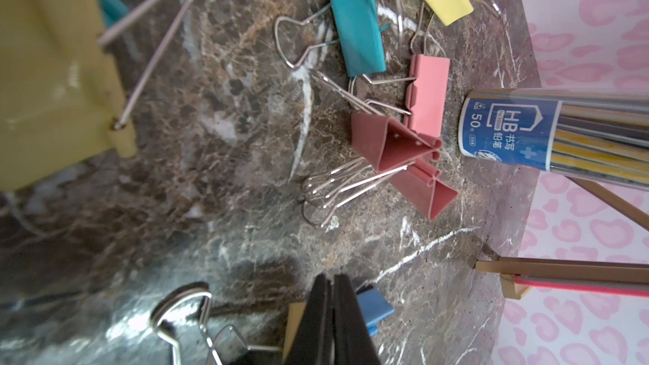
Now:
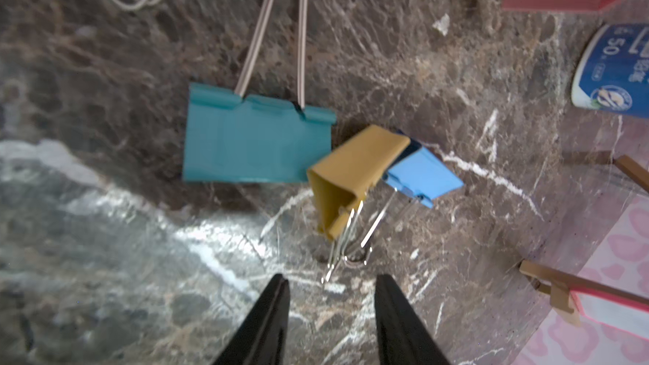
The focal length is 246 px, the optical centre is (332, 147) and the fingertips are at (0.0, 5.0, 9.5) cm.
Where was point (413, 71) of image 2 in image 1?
[322, 268]
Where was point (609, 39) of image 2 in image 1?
[472, 114]
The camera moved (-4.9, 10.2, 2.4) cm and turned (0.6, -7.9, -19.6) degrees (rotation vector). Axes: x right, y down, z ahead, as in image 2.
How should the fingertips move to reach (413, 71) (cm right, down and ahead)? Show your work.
Same point in image 1: (322, 268)
Lens distortion: small
Corrected for the turn = (322, 268) rotated by (-0.6, 7.9, 19.6) degrees = (315, 266)
Shift in y = 266 - 71 = 195 px
Pixels from centre = 266 - 147 = 119 px
Depth = (focal length * move down - pixels from centre * move ahead) / shift = (246 * 10.2 - 119 * 2.4) / 195 = (2509.2 - 285.6) / 195 = 2223.6 / 195 = 11.4 cm
Right of the camera: about 3.8 cm
Down from the camera: about -3.3 cm
Offset = (right, down, depth) - fingertips = (3.8, -3.3, 11.4) - (0.0, 5.0, 9.5) = (3.8, -8.3, 1.9) cm
If I closed now, would that point be between the fingertips? no
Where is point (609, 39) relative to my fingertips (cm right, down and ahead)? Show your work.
Same point in image 1: (472, 114)
Lens distortion: small
Corrected for the turn = (472, 114) rotated by (-0.6, 7.9, 19.6) degrees = (523, 173)
Shift in y = 173 - 39 = 134 px
Pixels from centre = 173 - 147 = 26 px
Depth = (focal length * move down - pixels from centre * move ahead) / shift = (246 * 10.2 - 26 * 2.4) / 134 = (2509.2 - 62.4) / 134 = 2446.8 / 134 = 18.3 cm
Right of the camera: about 20.7 cm
Down from the camera: about -7.5 cm
Offset = (right, down, depth) - fingertips = (20.7, -7.5, 18.3) - (0.0, 5.0, 9.5) = (20.7, -12.5, 8.8) cm
If I closed now, would that point be between the fingertips? no
